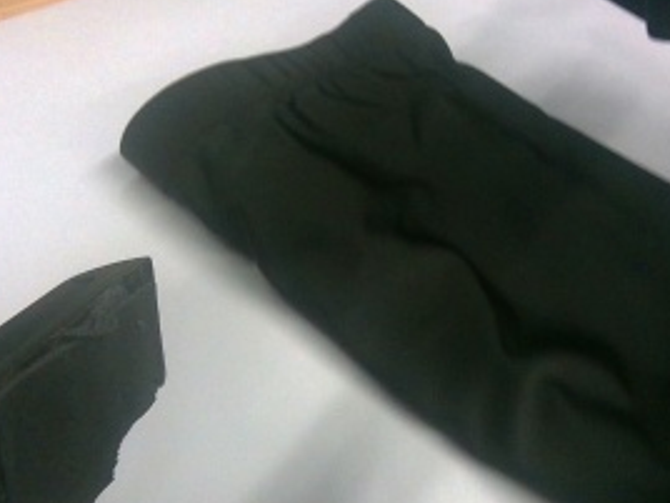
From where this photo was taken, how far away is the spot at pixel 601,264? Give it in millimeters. 232
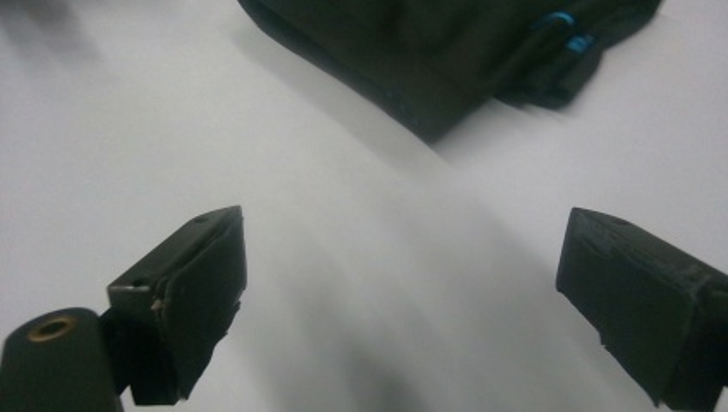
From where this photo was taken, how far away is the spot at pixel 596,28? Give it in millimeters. 205
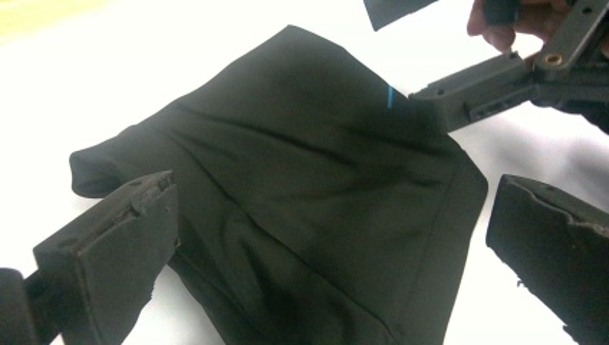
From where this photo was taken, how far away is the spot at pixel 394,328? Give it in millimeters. 155
